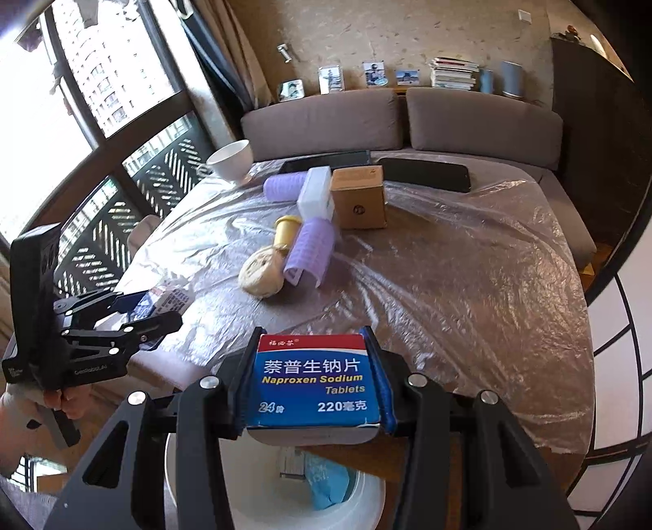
- How far is the blue tablet box at (312,383) from where the picture was taken? Tell me briefly.
- Approximately 86 millimeters.
- From this vantage point, how far off is the dark phone at (424,173)? Tell me briefly.
- Around 321 millimeters.
- I need to know: is the spot at (468,238) over 100 millimeters from the camera? Answer yes or no.
- Yes.
- So how far away from us is the spot at (420,124) in this picture? Answer in a sentence.
- The depth is 1001 millimeters.
